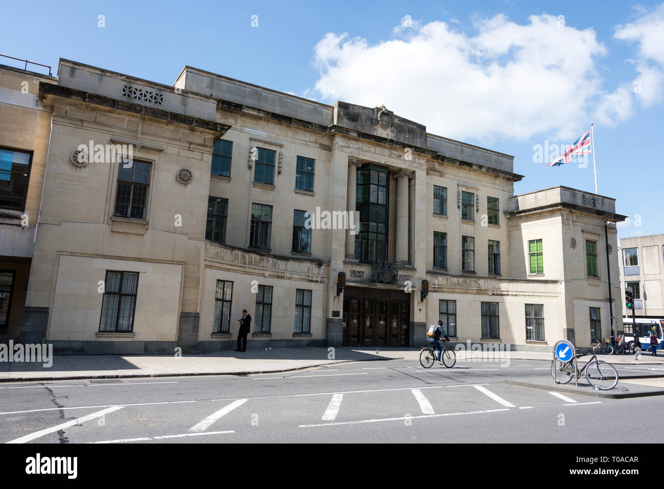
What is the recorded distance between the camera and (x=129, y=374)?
13461 mm

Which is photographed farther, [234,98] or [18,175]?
[234,98]

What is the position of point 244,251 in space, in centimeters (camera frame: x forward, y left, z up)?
(2286, 460, -38)

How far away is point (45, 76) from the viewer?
19453 mm

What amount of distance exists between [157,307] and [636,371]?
21864 mm

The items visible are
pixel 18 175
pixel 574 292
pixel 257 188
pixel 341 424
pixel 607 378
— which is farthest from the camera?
pixel 574 292

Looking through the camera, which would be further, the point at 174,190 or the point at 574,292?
the point at 574,292

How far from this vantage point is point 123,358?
55.6 feet

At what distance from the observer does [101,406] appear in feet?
29.1

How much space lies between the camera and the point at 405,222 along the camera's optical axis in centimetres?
3045

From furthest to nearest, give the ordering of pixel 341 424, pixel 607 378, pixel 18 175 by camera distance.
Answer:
pixel 18 175 > pixel 607 378 > pixel 341 424

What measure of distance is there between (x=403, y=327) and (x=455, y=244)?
7860mm

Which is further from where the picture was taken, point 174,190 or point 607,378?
point 174,190

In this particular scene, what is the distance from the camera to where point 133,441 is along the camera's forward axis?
6422 mm

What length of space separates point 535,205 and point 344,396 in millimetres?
28273

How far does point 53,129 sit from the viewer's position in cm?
1808

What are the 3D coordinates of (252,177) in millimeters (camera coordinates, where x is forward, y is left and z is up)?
(26094, 4790, 4010)

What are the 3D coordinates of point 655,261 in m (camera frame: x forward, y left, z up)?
(59.06, -43.89, -2.29)

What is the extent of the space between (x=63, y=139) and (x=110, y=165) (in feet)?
6.52

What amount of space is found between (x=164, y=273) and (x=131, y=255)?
1.59m

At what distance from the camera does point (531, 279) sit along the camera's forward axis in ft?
107

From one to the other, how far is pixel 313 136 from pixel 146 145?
1153 centimetres

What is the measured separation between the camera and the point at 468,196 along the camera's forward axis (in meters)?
34.6
